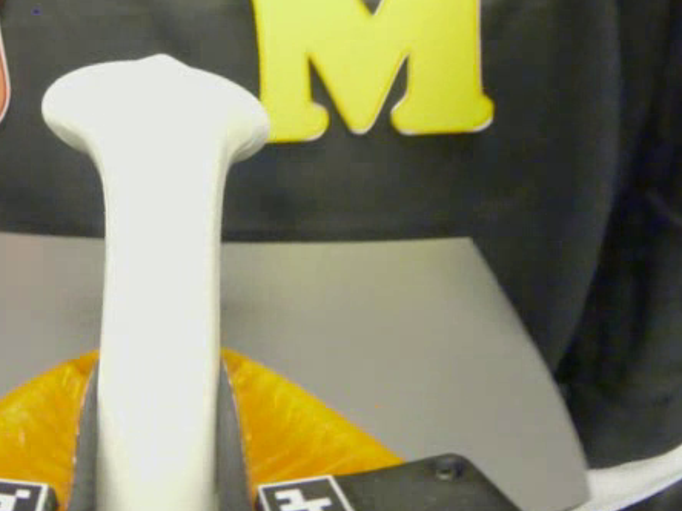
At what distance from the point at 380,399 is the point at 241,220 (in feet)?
1.611

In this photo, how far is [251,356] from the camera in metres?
0.311

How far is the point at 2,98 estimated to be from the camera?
53.8cm

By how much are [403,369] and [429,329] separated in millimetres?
45

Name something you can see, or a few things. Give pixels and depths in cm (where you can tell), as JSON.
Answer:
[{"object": "white table", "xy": [668, 465]}, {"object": "white garment steamer", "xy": [158, 290]}, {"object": "grey board", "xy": [384, 319], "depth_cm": 35.1}, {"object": "orange garment", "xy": [298, 428], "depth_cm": 11.0}]

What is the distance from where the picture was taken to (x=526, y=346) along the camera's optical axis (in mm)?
325

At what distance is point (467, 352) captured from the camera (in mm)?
322

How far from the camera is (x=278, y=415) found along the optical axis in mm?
115

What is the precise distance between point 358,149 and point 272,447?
62.3 cm

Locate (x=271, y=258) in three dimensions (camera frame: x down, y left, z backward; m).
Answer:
(0.003, 0.057, -0.406)

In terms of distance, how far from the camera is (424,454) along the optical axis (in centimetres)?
25.0

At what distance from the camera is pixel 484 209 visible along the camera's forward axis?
2.561 ft

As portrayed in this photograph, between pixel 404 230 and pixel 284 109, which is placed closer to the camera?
pixel 284 109

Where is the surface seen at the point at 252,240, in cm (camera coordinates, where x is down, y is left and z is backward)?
(-2.6, 13.3, -74.0)

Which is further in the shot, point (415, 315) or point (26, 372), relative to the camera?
point (415, 315)

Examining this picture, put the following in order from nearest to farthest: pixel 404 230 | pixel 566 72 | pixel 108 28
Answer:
pixel 108 28
pixel 566 72
pixel 404 230

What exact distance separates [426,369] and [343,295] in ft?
0.322

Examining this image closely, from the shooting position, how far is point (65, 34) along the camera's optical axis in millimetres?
508
